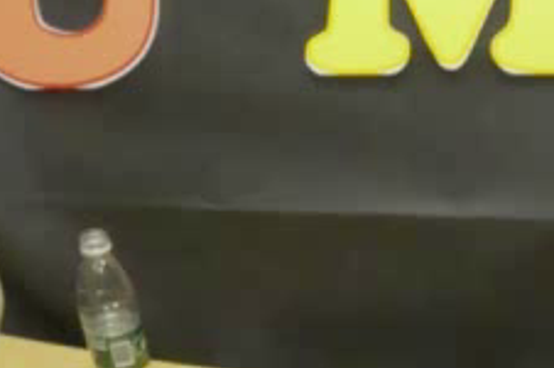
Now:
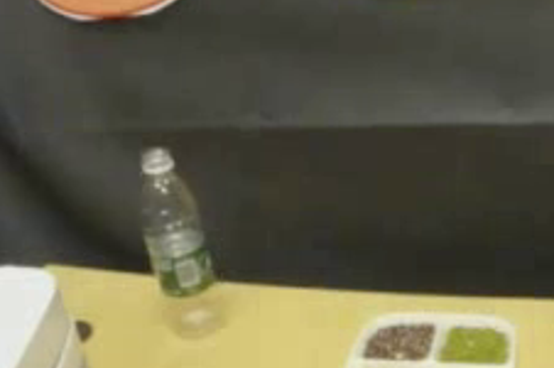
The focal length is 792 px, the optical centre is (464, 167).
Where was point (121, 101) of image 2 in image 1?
[63, 175]
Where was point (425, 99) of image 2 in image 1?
[364, 187]
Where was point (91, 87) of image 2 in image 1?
[34, 158]
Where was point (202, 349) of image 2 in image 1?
out of view
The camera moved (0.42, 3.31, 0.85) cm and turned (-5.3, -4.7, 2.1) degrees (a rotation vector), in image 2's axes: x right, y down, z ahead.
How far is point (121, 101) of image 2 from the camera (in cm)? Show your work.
In image 1: (63, 175)
Lens distortion: too large to triangulate
Depth ≈ 86.0 cm
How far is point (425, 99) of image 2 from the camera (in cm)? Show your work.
In image 1: (364, 187)
Lens distortion: too large to triangulate
Depth ≈ 88.2 cm
